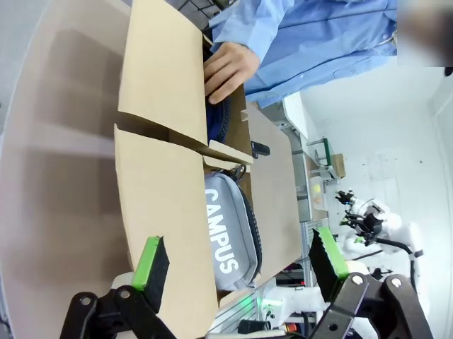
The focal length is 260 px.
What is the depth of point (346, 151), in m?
3.17
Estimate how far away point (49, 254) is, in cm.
23.3
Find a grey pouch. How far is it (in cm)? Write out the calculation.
Location: (230, 240)
Opposite edges: (226, 174), (241, 289)
Size in pixels = sqrt((241 - 226)^2 + (289 - 174)^2) = 116 px
True size ≈ 18.8 cm
Distance from the camera = focal length * true size / size in pixels = 260 * 18.8 / 116 = 42.1 cm
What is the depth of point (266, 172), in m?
0.88
